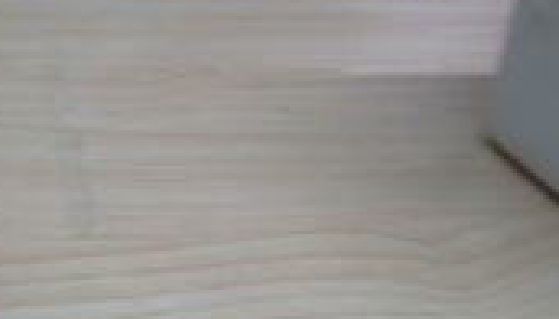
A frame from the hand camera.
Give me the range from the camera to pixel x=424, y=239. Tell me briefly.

The camera sees pixel x=424, y=239 at a depth of 26 centimetres.

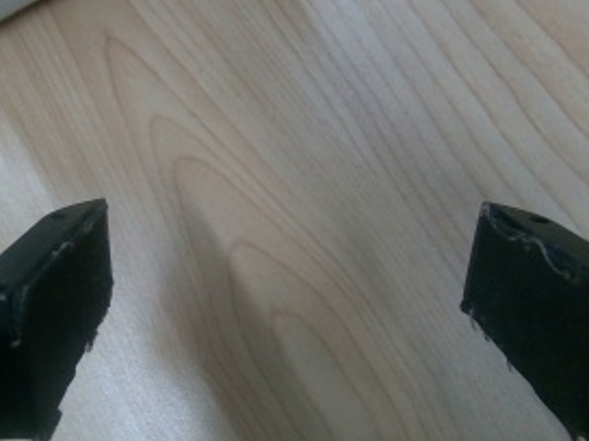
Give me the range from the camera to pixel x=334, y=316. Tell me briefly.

The camera sees pixel x=334, y=316 at a depth of 13 centimetres.

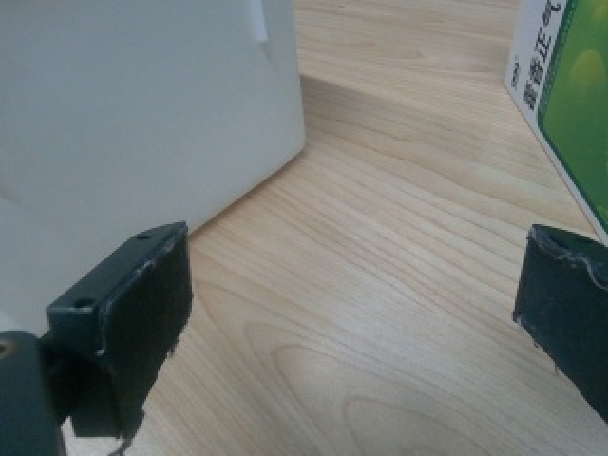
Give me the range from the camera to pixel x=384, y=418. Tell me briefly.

The camera sees pixel x=384, y=418 at a depth of 12 centimetres.

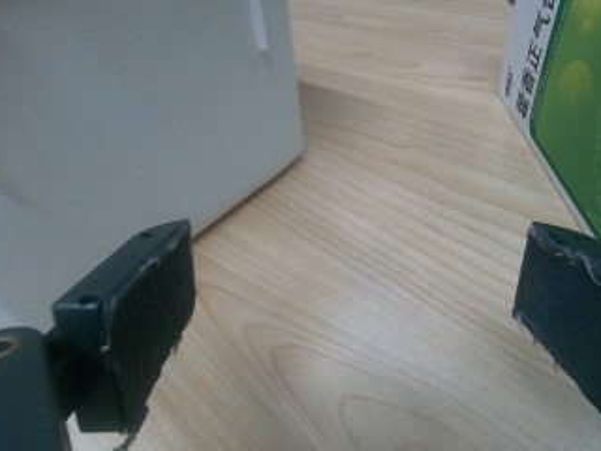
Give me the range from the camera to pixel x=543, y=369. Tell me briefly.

The camera sees pixel x=543, y=369 at a depth of 13 centimetres.

